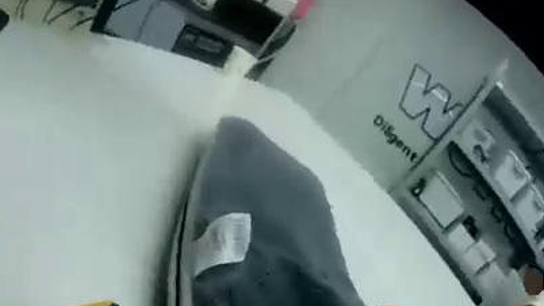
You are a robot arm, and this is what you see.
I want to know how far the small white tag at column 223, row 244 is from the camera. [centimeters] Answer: 16.4 cm
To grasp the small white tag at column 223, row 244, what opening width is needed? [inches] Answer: 1.4 in
